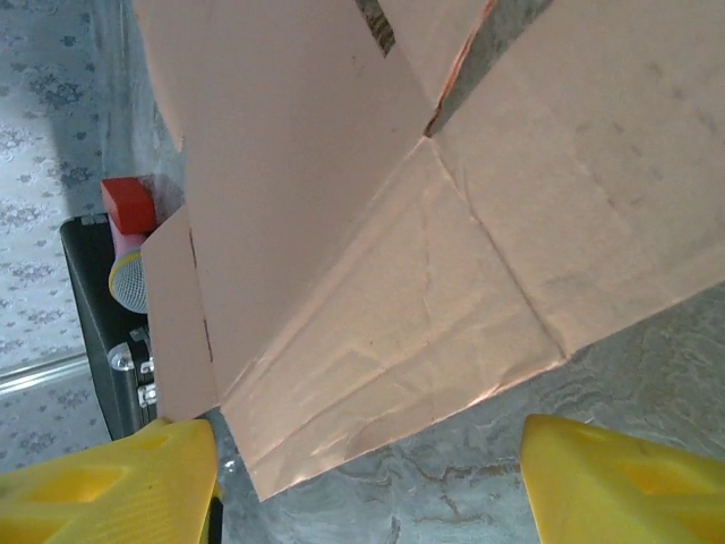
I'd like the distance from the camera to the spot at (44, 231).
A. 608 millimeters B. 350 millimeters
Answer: A. 608 millimeters
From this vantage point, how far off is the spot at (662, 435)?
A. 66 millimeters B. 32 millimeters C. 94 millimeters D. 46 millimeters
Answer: C. 94 millimeters
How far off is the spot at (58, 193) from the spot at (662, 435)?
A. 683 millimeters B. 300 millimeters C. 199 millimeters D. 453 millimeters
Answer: A. 683 millimeters
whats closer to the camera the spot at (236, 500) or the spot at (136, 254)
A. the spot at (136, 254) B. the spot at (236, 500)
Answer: A. the spot at (136, 254)
